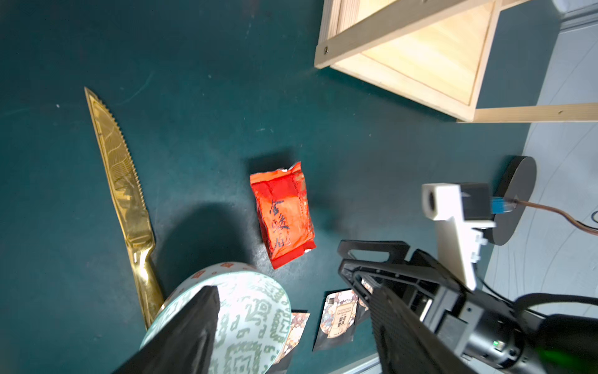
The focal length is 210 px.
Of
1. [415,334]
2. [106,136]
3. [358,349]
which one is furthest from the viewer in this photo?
[358,349]

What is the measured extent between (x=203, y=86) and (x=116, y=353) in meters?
0.231

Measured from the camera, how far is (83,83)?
0.142m

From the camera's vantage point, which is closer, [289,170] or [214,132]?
[214,132]

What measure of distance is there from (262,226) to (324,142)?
0.112 m

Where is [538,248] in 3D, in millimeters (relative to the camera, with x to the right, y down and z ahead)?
(616, 162, 529)

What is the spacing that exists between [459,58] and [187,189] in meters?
0.390

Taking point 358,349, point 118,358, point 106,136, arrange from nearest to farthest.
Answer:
point 106,136 < point 118,358 < point 358,349

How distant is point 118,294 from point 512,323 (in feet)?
1.099

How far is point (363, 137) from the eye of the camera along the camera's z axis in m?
0.269

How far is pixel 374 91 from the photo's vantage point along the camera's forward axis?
0.264m

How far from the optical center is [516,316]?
0.600 ft

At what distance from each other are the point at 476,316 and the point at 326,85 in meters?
0.239

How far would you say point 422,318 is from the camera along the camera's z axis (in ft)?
0.571

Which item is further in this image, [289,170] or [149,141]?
[289,170]

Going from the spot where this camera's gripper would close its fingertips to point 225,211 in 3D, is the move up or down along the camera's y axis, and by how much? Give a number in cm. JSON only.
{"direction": "up", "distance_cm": 2.2}

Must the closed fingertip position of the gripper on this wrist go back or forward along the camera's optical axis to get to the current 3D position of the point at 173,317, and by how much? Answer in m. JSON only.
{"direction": "back", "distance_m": 0.019}

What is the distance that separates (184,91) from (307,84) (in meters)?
0.117

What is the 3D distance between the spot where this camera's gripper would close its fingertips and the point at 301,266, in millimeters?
176

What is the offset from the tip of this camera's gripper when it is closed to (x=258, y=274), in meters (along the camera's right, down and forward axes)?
(-0.030, 0.021, 0.075)

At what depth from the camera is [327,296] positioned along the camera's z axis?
29.1cm

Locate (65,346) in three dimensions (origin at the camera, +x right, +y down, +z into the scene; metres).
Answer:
(-0.182, 0.124, 0.166)

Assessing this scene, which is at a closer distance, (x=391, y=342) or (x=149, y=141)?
(x=391, y=342)

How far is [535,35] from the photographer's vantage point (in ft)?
1.458

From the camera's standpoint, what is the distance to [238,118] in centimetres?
19.4

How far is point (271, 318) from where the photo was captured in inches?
8.20

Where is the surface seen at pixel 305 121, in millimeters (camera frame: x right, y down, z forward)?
(10, -60, 226)
